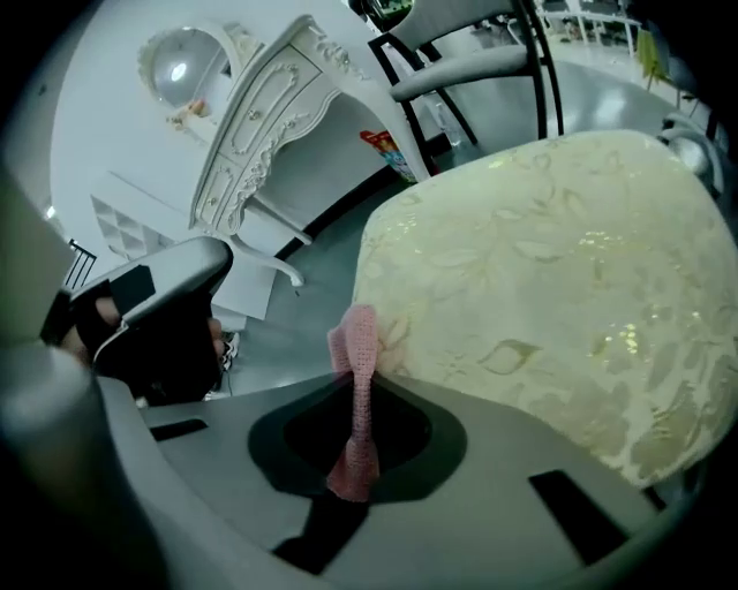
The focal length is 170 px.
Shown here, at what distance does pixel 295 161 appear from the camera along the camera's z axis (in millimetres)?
809

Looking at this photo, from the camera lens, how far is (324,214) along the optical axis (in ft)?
3.727

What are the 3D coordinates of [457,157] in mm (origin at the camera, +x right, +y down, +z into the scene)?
(454, -647, 675)

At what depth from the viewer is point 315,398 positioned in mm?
69

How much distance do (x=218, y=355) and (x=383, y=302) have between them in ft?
0.438

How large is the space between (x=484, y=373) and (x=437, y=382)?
0.077 ft

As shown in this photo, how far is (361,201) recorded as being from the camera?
3.434 ft

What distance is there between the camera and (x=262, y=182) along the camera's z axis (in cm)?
52.0

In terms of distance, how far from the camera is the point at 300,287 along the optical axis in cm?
114.9

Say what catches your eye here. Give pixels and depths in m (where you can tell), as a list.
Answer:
- cushioned seat (542, 266)
- pink cloth (355, 333): 0.105 m

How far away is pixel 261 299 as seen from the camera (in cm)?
140.9

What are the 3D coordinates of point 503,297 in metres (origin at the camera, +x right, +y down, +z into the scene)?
(0.068, 0.005, 0.072)

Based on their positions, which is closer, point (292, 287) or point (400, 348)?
point (400, 348)

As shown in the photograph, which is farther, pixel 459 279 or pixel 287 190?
pixel 287 190

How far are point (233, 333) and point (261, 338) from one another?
30.19 inches

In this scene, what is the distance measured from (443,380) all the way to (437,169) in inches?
36.37

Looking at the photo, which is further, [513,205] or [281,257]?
[281,257]

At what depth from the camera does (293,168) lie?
84.3 centimetres
